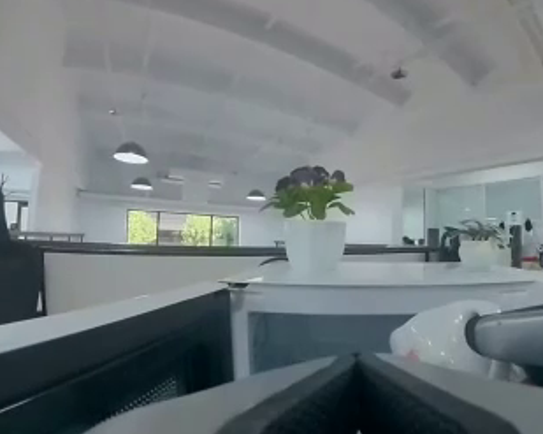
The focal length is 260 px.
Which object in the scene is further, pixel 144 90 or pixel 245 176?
pixel 245 176

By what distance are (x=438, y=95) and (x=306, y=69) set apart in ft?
7.078

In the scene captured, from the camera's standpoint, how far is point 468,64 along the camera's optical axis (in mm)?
2581

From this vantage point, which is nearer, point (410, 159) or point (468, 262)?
point (468, 262)

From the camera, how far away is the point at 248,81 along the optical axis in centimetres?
404.7

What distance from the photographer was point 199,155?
5878 millimetres

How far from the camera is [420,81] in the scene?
3314mm

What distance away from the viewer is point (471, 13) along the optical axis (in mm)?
1855

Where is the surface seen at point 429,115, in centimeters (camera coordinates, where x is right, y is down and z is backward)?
(249.0, -171.3, -361.5)

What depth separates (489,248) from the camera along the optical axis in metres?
0.290

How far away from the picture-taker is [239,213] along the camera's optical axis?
6.233 metres

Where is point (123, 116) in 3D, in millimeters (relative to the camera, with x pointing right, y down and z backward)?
(-2735, -1756, -4640)

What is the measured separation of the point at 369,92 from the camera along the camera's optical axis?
3906mm

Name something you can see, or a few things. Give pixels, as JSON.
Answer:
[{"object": "cup", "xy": [445, 338]}]

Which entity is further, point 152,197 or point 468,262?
point 152,197

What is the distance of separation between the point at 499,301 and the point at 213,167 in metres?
6.186

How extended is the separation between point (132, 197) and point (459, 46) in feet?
20.930

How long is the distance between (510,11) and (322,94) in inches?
118.65
